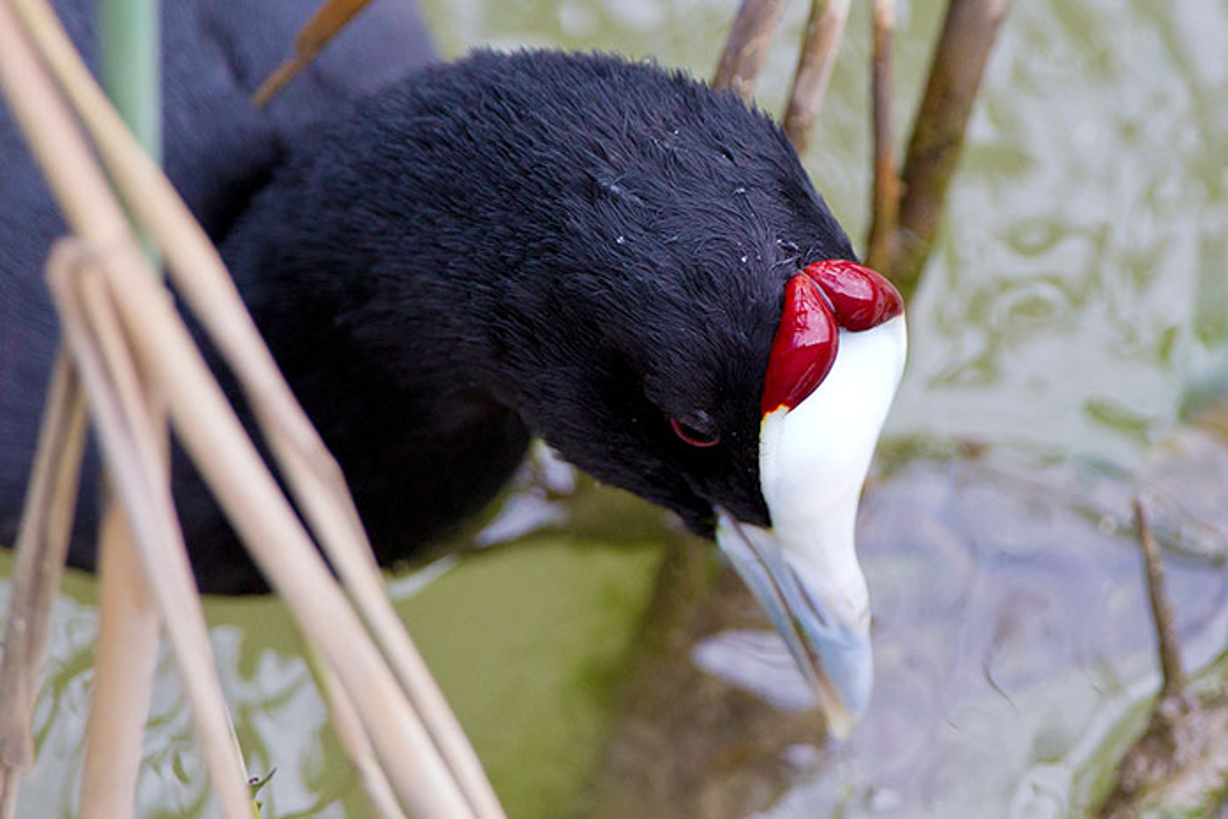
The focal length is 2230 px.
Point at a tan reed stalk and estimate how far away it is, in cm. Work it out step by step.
Position in the image: (117, 675)
Edge pixels: (110, 816), (117, 502)
Span in the image = √((117 - 110)² + (816 - 502)²) = 314 px
Physical span ≈ 4.0 cm
Distance from the camera = focal length × physical span / span in the image = 2230 × 4.0 / 314 = 28.4 cm
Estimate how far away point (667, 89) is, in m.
0.365
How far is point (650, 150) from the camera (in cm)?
35.5
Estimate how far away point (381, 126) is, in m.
0.393
